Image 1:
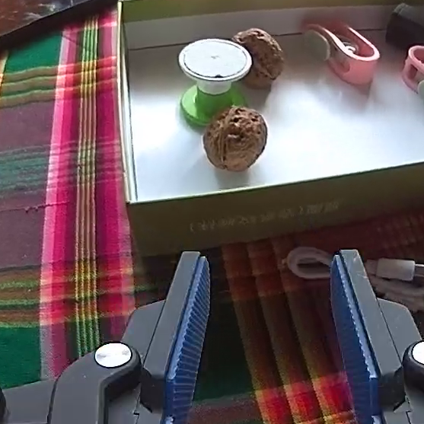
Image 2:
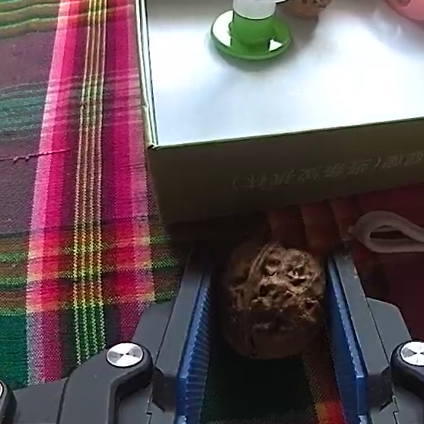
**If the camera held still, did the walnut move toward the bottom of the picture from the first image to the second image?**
yes

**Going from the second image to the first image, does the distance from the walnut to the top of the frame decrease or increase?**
decrease

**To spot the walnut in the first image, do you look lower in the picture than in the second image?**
no

